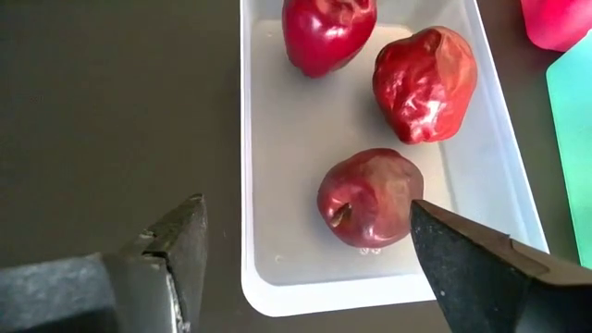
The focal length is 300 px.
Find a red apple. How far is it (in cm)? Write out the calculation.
Position in the image: (373, 184)
Edges: (326, 222), (421, 175)
Size in pixels = √((421 − 326)² + (222 − 175)²) = 106 px
Real size ≈ 7.4 cm
Distance = focal length × real size / size in pixels = 300 × 7.4 / 106 = 20.9 cm
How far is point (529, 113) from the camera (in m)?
0.31
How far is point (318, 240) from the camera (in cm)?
23.9
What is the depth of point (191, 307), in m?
0.08
